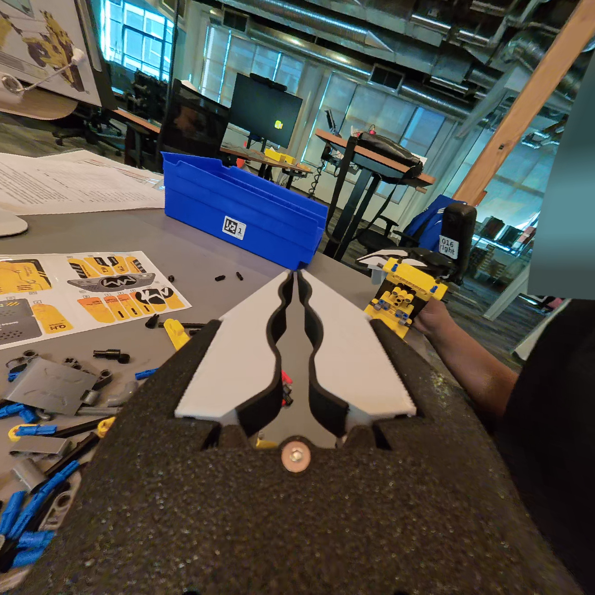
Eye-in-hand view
Seen from the camera, the spot at pixel x=437, y=262 lies at a depth of 15.1 inches.
Seen from the camera, the grey table near x=193, y=251 lies at a depth of 15.2 inches.
Seen from the camera, the spot at pixel x=365, y=44 lies at a depth of 161.7 inches.
Seen from the camera, the spot at pixel x=1, y=579 lies at a depth of 3.9 inches.
Seen from the camera, the spot at pixel x=567, y=526 lies at a depth of 7.1 inches.
Seen from the camera, the spot at pixel x=278, y=308 lies at a depth of 4.0 inches.
